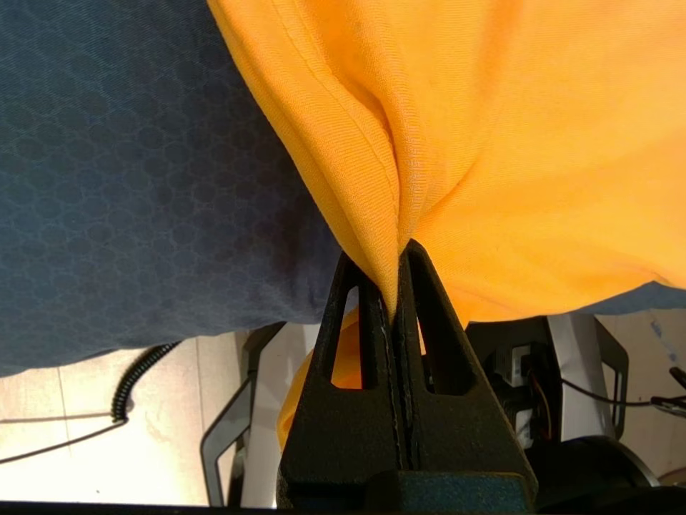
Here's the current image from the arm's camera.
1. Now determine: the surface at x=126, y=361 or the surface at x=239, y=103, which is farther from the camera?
Looks like the surface at x=126, y=361.
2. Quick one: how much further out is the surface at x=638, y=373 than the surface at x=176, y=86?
That's about 0.893 m.
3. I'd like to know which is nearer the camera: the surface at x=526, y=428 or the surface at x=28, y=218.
the surface at x=28, y=218
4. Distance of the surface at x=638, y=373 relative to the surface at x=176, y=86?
It comes to 1.175 m.
